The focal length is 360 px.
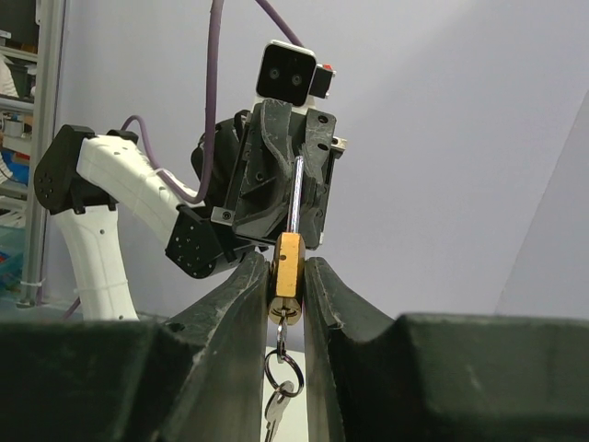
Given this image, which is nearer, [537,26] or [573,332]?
[573,332]

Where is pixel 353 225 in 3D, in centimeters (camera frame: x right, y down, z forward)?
(13.5, 1.5, 79.1)

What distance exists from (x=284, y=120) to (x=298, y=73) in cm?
5.6

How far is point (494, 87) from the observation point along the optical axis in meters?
0.719

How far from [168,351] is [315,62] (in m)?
0.278

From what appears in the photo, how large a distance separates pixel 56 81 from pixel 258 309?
69.0cm

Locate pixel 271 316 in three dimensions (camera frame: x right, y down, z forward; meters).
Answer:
(-0.005, 0.022, 0.083)

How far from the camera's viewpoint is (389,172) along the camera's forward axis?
0.759 meters

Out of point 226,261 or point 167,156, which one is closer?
point 226,261

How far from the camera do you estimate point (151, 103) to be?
666 mm

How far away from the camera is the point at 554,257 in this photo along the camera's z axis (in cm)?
74.8

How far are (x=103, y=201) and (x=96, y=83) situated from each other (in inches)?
11.47

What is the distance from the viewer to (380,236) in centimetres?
80.4

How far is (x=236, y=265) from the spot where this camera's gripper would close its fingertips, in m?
0.234

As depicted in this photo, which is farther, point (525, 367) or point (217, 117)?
point (217, 117)

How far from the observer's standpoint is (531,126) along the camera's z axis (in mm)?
749

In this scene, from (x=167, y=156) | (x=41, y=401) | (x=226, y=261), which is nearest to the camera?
(x=41, y=401)

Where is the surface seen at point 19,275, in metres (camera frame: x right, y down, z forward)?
(-0.568, 0.120, 0.745)

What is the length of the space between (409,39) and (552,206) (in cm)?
47.5

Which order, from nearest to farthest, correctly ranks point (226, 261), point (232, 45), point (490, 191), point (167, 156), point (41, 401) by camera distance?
point (41, 401), point (226, 261), point (232, 45), point (167, 156), point (490, 191)

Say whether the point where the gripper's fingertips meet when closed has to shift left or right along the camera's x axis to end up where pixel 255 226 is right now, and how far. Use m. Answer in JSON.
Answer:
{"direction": "left", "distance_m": 0.019}

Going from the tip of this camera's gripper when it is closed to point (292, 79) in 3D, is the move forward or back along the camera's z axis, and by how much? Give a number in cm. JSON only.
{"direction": "forward", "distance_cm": 13.1}

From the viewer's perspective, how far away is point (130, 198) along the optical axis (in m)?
0.408

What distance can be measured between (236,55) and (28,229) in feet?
1.698

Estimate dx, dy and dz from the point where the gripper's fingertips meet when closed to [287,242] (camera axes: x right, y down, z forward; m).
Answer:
(0.001, -0.010, -0.020)

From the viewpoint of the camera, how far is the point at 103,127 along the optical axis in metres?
0.671

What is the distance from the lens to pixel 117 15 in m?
0.618
